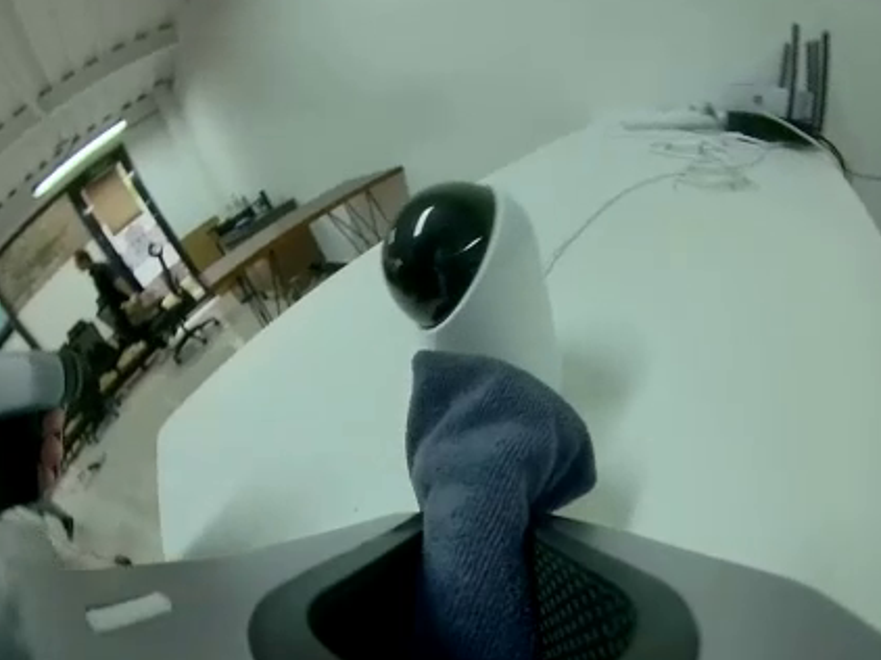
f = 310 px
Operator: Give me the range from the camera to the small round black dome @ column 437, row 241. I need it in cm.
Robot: 10.1
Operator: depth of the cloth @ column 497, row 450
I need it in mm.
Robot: 79
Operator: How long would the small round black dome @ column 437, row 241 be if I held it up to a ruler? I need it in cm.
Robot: 5.3
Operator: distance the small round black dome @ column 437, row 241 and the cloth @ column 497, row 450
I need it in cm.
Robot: 7.0
